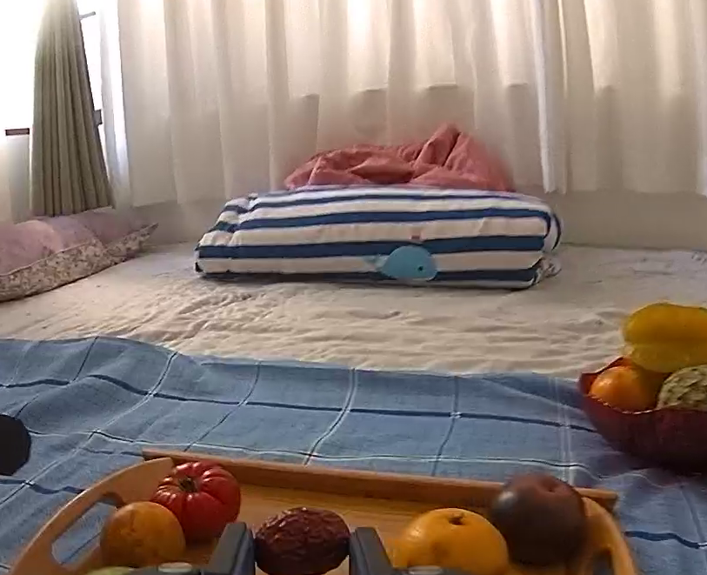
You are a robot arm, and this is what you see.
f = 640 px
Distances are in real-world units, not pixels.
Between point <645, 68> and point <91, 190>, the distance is 1578 millimetres.
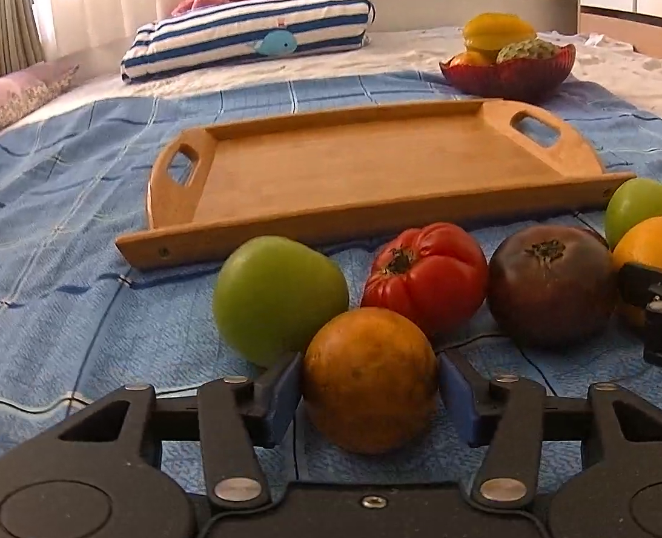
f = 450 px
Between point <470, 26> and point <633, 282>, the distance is 581 millimetres.
